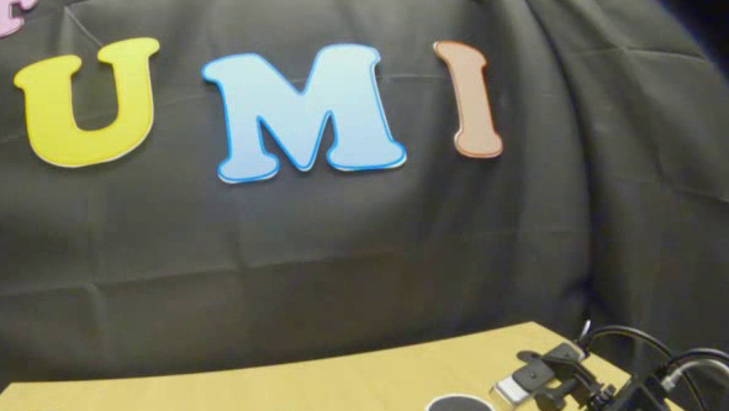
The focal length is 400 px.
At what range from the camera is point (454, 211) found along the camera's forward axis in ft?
3.305

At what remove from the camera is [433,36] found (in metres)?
0.999

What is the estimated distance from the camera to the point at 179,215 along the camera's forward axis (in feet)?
2.552

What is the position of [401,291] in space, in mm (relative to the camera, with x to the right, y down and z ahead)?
(97, 231, 956)

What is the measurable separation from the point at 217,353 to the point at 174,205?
0.404 metres

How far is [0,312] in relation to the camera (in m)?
0.612

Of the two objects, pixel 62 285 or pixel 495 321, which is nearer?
pixel 62 285

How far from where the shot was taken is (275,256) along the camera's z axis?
0.847 metres

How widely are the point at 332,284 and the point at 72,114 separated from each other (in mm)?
760

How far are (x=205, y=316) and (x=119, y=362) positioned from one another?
256 mm

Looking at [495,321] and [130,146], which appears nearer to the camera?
[130,146]

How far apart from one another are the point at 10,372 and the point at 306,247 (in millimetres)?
861

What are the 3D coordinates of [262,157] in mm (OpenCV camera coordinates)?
(-217, -123, 849)

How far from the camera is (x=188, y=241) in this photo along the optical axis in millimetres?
782

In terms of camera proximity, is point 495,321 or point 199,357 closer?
point 199,357

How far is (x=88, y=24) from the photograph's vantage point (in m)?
0.727

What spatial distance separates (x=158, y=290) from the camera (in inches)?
29.80

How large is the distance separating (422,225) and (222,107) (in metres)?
0.554

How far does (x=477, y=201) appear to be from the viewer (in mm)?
1033

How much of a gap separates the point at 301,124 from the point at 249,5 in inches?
15.19

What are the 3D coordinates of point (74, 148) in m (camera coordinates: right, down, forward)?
(-0.616, -0.184, 0.707)
